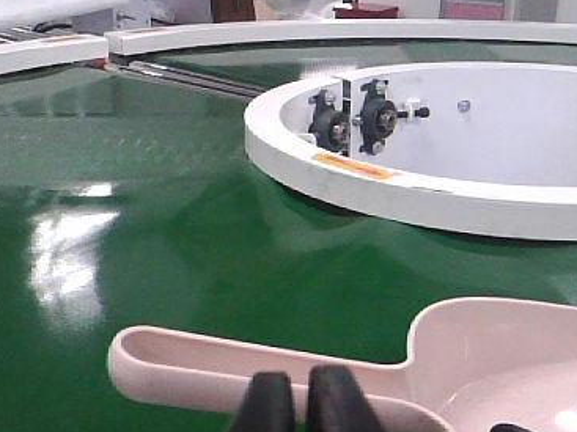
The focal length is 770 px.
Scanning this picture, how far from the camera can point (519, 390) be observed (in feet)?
1.378

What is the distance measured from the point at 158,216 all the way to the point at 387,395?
1.253 ft

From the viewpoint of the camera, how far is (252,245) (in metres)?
0.607

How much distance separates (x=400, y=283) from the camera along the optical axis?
1.787 feet

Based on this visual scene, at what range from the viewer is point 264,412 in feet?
0.359

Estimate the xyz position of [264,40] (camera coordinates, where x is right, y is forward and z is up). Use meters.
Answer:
(-0.049, 1.587, 0.359)

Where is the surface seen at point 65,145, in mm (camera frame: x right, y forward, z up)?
(-249, 867, 79)

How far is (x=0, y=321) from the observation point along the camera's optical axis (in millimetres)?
491

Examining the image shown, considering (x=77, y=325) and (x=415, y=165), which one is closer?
(x=77, y=325)

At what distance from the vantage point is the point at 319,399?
0.115m

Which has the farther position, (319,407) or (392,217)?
(392,217)

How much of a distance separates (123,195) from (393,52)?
3.057 ft

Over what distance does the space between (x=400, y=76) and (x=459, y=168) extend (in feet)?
0.548

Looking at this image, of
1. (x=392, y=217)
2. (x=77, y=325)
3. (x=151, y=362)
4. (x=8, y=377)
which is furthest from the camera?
(x=392, y=217)

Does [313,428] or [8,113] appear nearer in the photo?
[313,428]

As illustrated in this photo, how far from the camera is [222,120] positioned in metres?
0.972

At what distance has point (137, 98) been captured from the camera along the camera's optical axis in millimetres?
1091

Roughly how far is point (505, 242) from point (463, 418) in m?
0.247

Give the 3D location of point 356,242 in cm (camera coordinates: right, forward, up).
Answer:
(5.3, 61.4, -2.1)

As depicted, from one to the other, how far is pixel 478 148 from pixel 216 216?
0.604 meters

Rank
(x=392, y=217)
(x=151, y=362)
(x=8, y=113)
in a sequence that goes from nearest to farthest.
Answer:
(x=151, y=362) < (x=392, y=217) < (x=8, y=113)

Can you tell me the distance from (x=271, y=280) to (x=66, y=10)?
137.8cm

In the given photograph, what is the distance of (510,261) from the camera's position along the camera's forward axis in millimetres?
579
